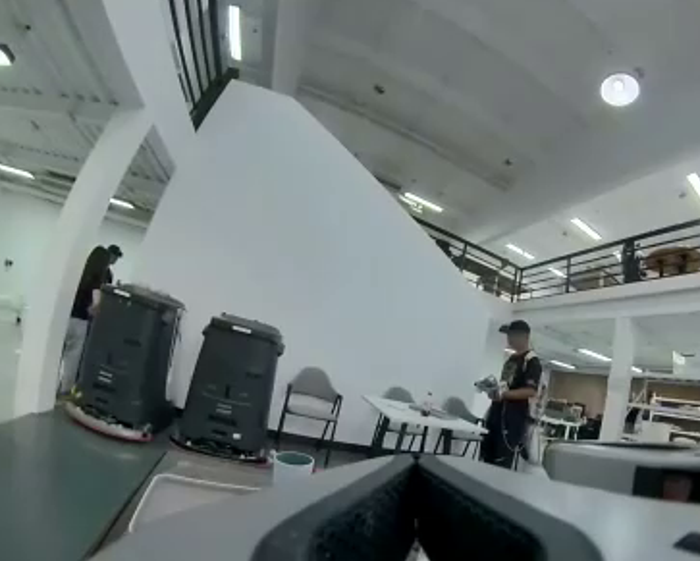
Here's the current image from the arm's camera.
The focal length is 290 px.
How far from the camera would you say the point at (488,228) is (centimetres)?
725.8 cm
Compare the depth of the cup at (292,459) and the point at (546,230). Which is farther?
the point at (546,230)
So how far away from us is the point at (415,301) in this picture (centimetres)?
321.3 cm
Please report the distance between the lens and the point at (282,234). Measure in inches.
115.6 in
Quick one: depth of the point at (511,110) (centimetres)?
462.3 cm
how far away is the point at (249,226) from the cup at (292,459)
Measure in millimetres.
2635 mm
